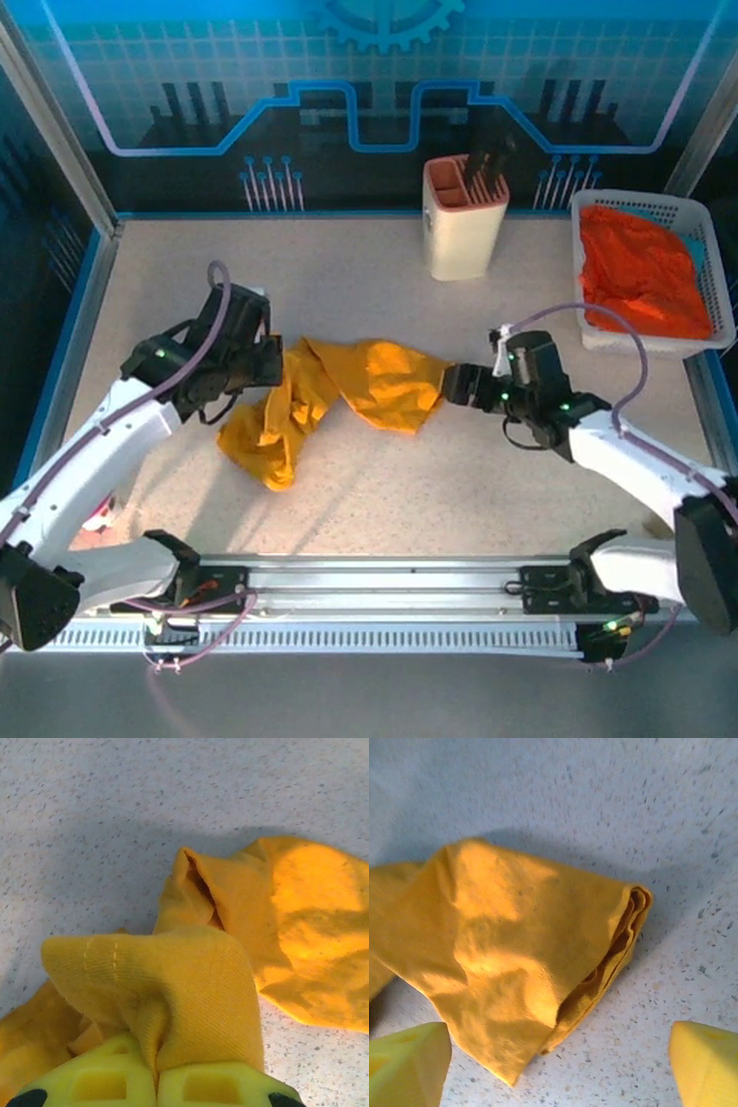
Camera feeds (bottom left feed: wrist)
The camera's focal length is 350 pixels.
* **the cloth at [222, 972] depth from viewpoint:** 8.0 cm
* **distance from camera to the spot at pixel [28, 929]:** 27.8 cm
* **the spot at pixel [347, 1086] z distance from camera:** 31.6 cm
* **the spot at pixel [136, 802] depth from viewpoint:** 32.1 cm
